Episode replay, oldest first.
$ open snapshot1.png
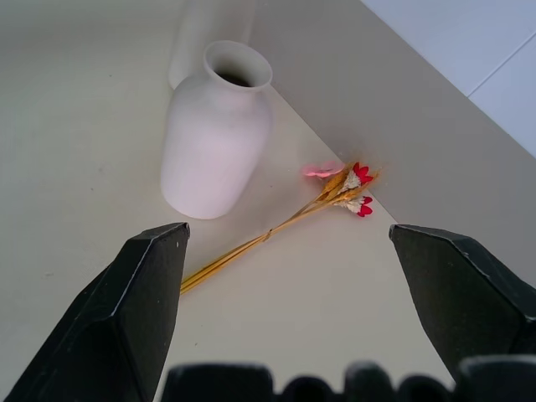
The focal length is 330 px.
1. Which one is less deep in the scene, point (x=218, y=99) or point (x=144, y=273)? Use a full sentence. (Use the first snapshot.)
Looking at point (x=218, y=99) and point (x=144, y=273), the camera sits closer to point (x=144, y=273).
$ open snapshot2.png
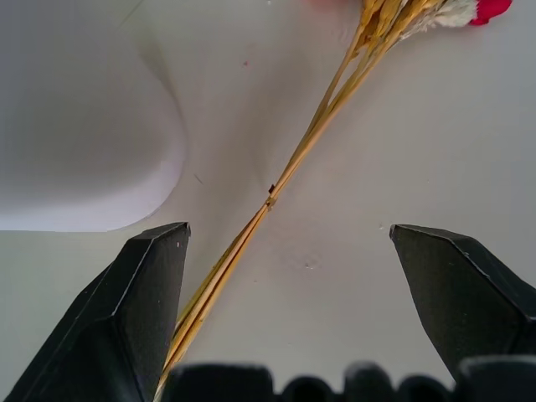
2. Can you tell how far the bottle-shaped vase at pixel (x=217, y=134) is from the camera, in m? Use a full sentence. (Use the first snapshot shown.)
The bottle-shaped vase at pixel (x=217, y=134) is at a depth of 0.224 metres.
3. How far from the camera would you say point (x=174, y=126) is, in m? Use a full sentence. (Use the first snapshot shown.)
Seen from the camera, point (x=174, y=126) lies at a depth of 0.236 metres.
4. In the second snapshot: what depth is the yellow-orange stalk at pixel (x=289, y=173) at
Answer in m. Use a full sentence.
The depth of the yellow-orange stalk at pixel (x=289, y=173) is 0.145 metres.
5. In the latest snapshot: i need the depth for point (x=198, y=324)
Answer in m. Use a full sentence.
Point (x=198, y=324) sits 0.138 metres from the camera.
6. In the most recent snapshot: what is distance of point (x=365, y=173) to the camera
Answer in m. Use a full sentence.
From where the picture was taken, point (x=365, y=173) is about 0.156 metres away.
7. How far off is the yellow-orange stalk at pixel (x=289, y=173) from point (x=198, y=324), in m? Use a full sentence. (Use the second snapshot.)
The distance of point (x=198, y=324) from the yellow-orange stalk at pixel (x=289, y=173) is about 0.075 metres.
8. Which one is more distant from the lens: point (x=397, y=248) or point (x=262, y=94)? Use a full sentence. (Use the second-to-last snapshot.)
Comparing how far point (x=397, y=248) and point (x=262, y=94) are from the camera, the farther is point (x=262, y=94).
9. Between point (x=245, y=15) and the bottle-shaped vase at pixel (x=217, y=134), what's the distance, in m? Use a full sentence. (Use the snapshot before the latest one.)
A string stretched from point (x=245, y=15) to the bottle-shaped vase at pixel (x=217, y=134) would measure 0.147 metres.
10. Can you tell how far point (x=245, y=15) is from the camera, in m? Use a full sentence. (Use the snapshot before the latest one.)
The depth of point (x=245, y=15) is 0.301 metres.
